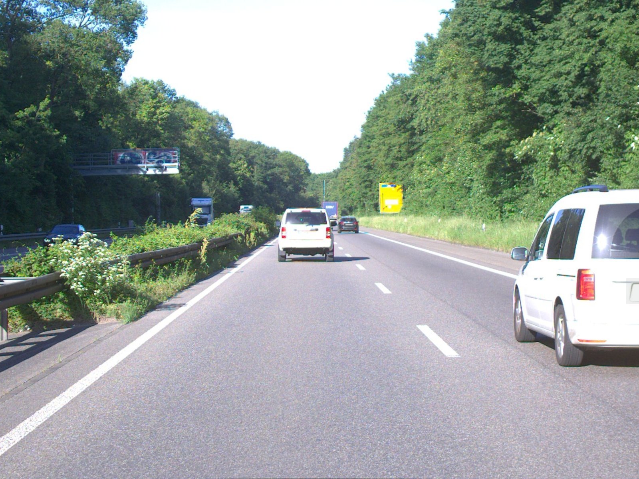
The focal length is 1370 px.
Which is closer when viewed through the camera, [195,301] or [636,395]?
[636,395]

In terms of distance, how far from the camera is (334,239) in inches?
1703

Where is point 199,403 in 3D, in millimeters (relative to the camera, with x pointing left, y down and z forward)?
(972, 1315, 11050)

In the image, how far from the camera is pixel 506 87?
220 ft

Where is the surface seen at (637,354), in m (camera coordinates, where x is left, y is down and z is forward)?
(-2.82, 1.02, 12.18)

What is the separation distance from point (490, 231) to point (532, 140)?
5.33 m

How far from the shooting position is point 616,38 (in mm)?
54465

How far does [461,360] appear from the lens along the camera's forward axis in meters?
14.4

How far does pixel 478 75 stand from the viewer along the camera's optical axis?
70.9 m

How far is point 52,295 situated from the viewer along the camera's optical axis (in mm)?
19019

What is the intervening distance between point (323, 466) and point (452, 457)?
2.98ft

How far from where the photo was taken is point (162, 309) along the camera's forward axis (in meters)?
21.6

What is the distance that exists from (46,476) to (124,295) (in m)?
13.2

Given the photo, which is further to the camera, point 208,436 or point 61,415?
point 61,415

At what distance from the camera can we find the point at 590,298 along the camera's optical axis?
12.9 m

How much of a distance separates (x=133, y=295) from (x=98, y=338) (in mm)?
4126

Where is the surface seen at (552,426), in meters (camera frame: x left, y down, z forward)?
(-1.67, 1.33, 9.84)

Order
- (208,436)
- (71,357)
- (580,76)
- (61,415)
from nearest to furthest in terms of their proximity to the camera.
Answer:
(208,436) → (61,415) → (71,357) → (580,76)

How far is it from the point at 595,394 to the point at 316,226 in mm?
31555

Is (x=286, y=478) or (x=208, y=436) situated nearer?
(x=286, y=478)

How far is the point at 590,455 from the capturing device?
8.86 m

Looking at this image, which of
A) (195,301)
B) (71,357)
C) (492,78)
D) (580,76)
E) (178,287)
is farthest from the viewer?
(492,78)

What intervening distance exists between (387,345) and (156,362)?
3056 mm
